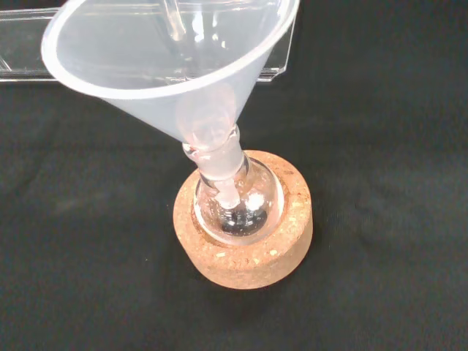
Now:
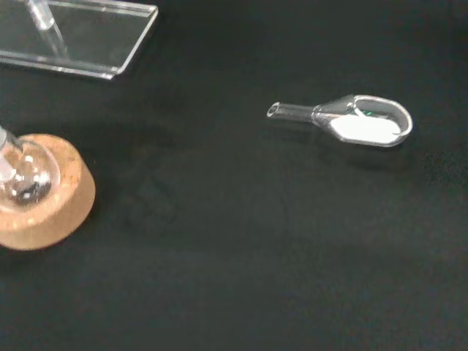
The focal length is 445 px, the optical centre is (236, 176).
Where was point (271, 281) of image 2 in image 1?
out of view
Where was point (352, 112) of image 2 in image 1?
out of view
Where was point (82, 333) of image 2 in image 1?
out of view
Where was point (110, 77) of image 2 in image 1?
[270, 78]
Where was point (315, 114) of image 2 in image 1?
out of view
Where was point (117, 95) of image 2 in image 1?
[285, 99]
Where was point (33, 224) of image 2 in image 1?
[276, 255]
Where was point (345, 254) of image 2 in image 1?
out of view
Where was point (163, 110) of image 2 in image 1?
[347, 106]
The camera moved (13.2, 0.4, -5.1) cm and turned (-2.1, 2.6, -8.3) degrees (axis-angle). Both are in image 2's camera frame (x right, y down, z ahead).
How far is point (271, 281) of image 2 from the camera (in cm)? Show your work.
Same point in image 1: out of view, so can't triangulate
Depth by eye: about 28.3 cm
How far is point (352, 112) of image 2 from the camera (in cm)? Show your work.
Same point in image 1: out of view, so can't triangulate
Depth by eye: about 34.0 cm
